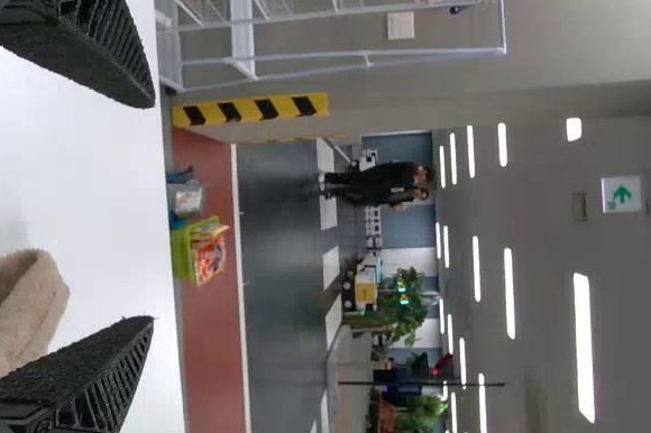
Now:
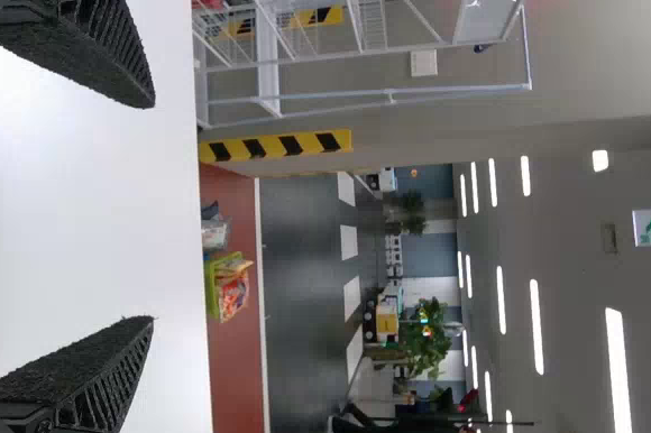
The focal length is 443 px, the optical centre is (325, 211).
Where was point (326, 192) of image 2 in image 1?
[304, 159]
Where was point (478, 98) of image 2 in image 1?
[454, 62]
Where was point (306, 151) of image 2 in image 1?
[282, 115]
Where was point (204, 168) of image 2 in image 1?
[180, 133]
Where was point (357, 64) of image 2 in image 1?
[333, 25]
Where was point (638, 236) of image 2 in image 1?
[605, 203]
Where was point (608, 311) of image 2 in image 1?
[576, 276]
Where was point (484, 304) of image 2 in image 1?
[460, 274]
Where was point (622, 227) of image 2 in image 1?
[591, 195]
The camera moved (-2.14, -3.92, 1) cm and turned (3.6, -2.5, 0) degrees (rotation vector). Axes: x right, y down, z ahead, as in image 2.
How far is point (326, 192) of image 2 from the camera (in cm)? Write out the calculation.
Match in image 1: (304, 159)
Lens distortion: small
Corrected for the turn = (304, 159) rotated by (-3.6, 2.5, 0) degrees = (323, 187)
Parallax in y = 187 - 192 = -5 px, too small to triangulate
Depth by eye ≈ 577.7 cm
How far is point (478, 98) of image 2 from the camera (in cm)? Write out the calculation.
Match in image 1: (454, 62)
Lens distortion: small
Corrected for the turn = (454, 62) rotated by (-3.6, 2.5, 0) degrees = (473, 91)
Parallax in y = 91 - 98 = -7 px, too small to triangulate
Depth by eye ≈ 200.6 cm
